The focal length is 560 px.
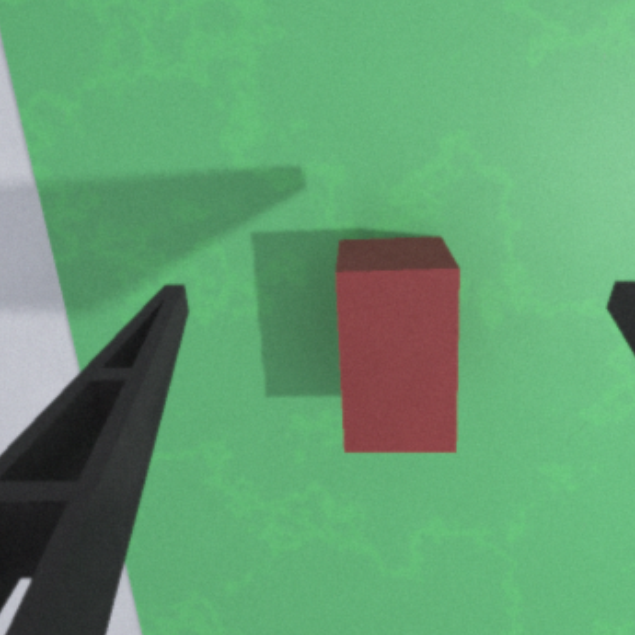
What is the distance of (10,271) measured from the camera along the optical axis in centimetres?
23.2

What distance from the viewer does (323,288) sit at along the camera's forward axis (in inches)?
8.77

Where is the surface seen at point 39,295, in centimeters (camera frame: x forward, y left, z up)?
(23.5, 11.7, 1.1)

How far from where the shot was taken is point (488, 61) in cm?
18.6

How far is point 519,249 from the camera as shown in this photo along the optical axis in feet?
0.694

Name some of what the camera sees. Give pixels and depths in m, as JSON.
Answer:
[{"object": "block", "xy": [398, 345], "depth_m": 0.186}]

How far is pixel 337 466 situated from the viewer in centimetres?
25.5

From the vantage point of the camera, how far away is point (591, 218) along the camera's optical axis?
0.205 metres

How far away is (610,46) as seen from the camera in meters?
0.182

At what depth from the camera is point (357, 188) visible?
8.12 inches
